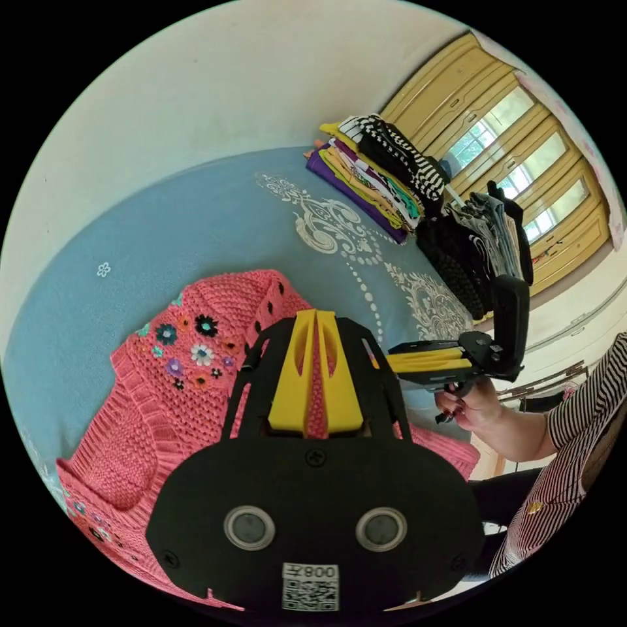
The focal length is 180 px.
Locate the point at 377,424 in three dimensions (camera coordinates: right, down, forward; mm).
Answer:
(23, 40, 61)

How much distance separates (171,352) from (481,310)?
0.93m

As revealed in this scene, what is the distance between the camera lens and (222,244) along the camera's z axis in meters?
0.24

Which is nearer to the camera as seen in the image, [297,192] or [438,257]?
[297,192]

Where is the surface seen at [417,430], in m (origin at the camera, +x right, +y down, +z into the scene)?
(0.171, 0.187, 0.248)

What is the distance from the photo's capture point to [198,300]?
0.18 metres

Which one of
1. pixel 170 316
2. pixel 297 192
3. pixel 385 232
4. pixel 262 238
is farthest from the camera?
pixel 385 232

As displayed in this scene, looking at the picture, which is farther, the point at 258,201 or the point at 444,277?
the point at 444,277

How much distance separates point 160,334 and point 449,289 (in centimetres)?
80.7

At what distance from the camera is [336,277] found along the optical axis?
0.33 m

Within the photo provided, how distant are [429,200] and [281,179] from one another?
39.7 cm

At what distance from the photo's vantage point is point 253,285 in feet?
0.70

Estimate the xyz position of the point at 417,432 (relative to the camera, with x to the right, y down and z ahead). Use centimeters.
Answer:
(16.6, 18.6, 24.3)

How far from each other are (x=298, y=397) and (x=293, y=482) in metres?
0.04

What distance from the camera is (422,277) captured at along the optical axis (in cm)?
49.4

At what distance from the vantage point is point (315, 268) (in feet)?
1.02

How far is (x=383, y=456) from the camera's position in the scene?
46 mm

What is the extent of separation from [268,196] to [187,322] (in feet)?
1.01

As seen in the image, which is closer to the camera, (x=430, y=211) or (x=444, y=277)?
(x=430, y=211)

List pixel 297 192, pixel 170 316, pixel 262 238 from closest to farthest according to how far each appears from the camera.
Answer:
pixel 170 316, pixel 262 238, pixel 297 192

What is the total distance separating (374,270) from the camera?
0.39 metres

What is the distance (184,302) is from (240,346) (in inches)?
3.08

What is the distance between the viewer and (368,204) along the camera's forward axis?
0.48 metres
